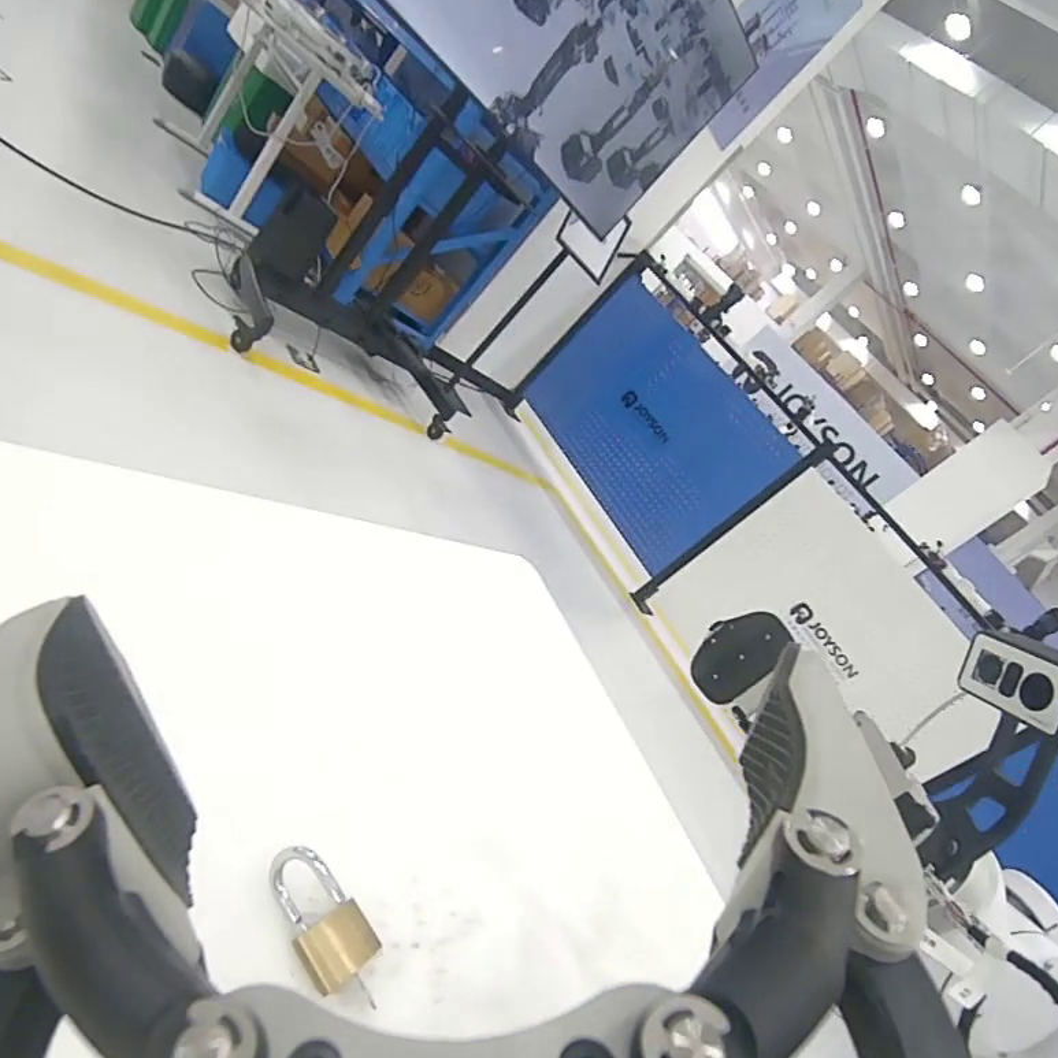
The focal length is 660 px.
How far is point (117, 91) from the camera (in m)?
2.689
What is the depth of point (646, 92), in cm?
216.0
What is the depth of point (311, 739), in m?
0.436
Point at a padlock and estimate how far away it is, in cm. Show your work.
Pixel: (337, 949)
Opposite edges: (280, 853), (355, 977)
Apparent size = sqrt((355 - 280)^2 + (977 - 853)^2) = 145 px
Actual size ≈ 7.9 cm
Depth = focal length * actual size / apparent size = 660 * 7.9 / 145 = 36.0 cm
